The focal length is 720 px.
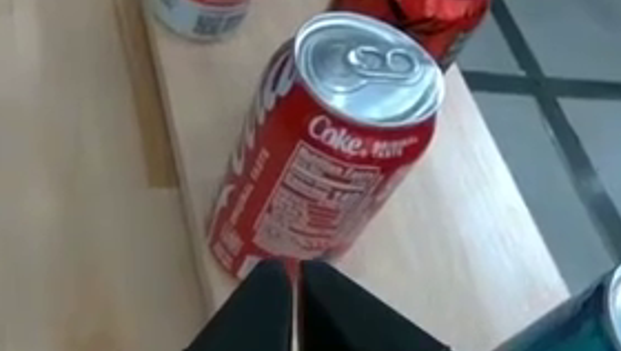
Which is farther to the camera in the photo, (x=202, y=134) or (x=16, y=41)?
(x=16, y=41)

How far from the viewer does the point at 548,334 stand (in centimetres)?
23.9

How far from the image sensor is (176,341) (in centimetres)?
35.0

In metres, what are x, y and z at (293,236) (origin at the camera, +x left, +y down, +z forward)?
(0.007, 0.024, 0.284)

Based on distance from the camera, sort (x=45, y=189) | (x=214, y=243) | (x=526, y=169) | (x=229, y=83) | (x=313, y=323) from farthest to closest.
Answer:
(x=526, y=169)
(x=229, y=83)
(x=45, y=189)
(x=214, y=243)
(x=313, y=323)

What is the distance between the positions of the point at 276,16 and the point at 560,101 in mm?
1713

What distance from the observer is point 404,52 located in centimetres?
25.9

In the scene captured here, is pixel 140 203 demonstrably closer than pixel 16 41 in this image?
Yes

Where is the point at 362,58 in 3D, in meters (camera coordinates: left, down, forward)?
(-0.017, -0.040, 0.254)

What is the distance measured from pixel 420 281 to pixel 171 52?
0.597ft

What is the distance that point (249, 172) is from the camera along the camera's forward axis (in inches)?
10.89

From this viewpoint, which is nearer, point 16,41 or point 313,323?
point 313,323

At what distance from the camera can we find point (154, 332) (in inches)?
13.70

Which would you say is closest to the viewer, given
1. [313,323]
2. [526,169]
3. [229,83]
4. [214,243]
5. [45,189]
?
[313,323]

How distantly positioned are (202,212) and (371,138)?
12.8cm

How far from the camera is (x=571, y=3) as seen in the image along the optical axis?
7.641 feet

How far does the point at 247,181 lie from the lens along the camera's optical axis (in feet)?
0.921

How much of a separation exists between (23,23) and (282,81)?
0.253 meters

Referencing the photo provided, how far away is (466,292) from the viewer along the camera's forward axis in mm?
375

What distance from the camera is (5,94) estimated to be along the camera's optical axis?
0.395m

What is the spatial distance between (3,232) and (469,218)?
24.6cm

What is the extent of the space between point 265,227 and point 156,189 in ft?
0.420

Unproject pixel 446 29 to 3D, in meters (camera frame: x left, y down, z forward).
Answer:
(-0.057, -0.062, 0.314)
